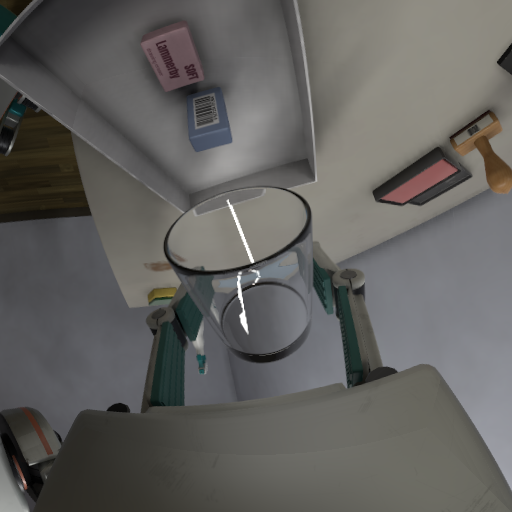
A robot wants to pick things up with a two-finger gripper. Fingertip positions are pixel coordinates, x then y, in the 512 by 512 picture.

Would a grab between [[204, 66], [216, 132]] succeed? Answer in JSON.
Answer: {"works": true}

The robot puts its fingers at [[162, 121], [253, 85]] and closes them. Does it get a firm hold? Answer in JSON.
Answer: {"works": true}

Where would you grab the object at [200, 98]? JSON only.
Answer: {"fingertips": [[167, 111], [243, 97]]}

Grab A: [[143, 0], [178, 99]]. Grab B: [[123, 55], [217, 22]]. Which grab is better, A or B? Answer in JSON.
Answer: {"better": "B", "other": "blocked"}

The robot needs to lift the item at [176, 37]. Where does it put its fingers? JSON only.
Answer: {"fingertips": [[133, 68], [219, 39]]}

